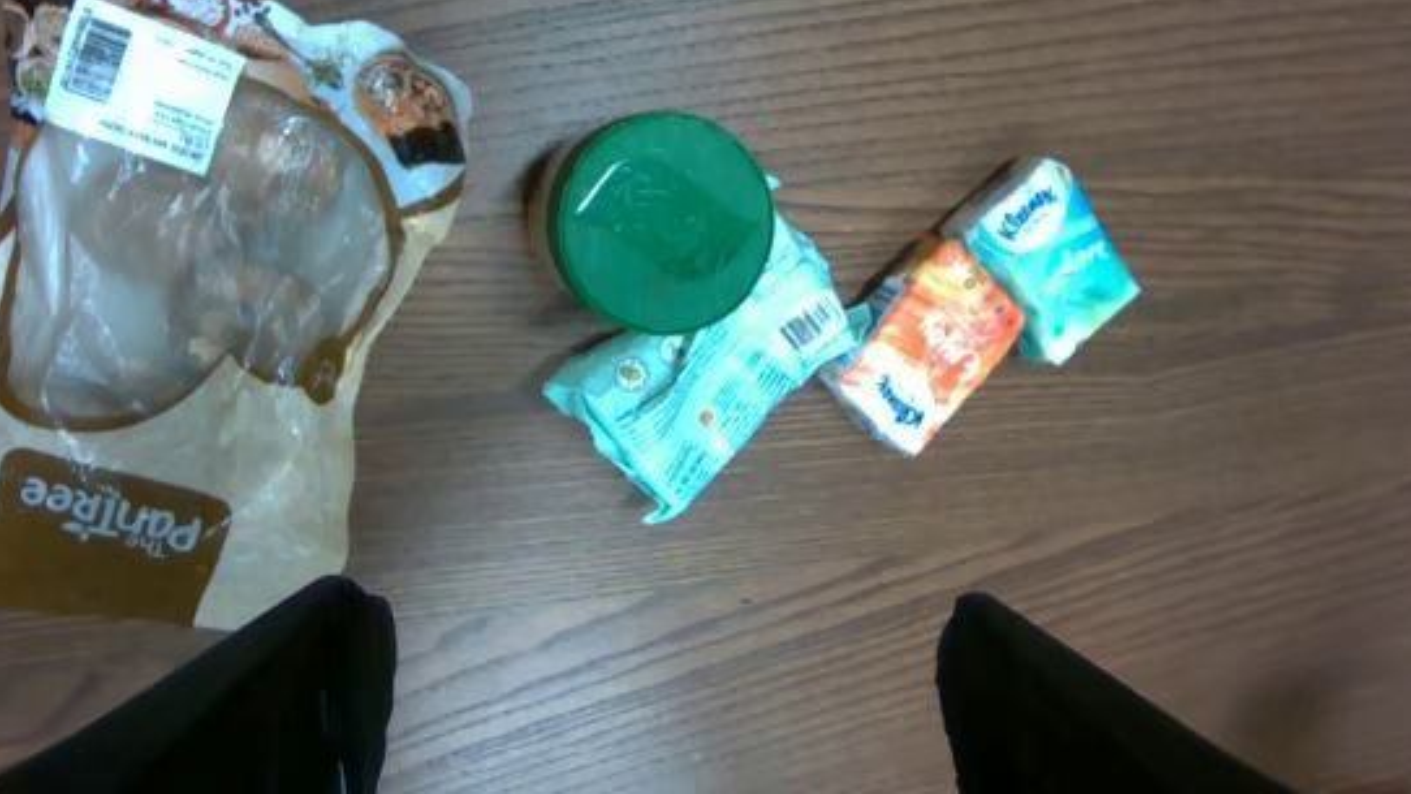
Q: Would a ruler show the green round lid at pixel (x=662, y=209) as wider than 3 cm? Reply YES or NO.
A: YES
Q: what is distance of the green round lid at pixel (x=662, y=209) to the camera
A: About 24.5 cm
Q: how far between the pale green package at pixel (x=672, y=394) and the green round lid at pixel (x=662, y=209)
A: About 8.1 cm
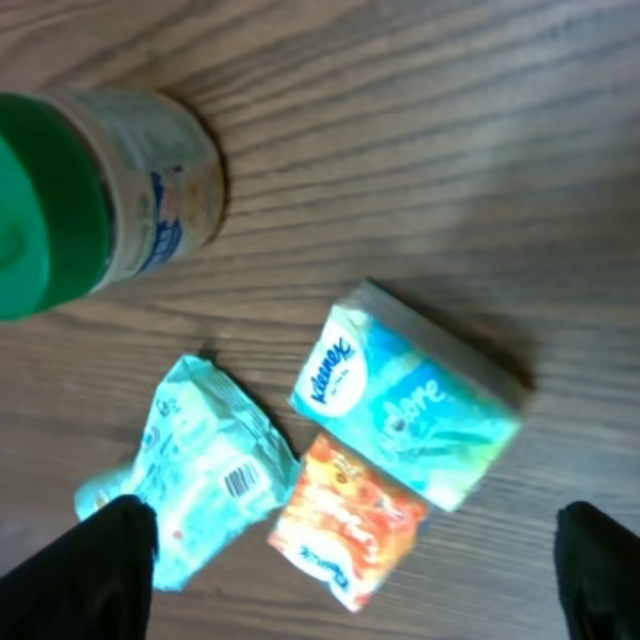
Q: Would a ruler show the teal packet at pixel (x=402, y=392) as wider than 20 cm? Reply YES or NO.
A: NO
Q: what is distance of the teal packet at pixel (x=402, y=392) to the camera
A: About 19.3 cm
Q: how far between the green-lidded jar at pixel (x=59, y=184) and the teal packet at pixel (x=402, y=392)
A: About 12.0 cm
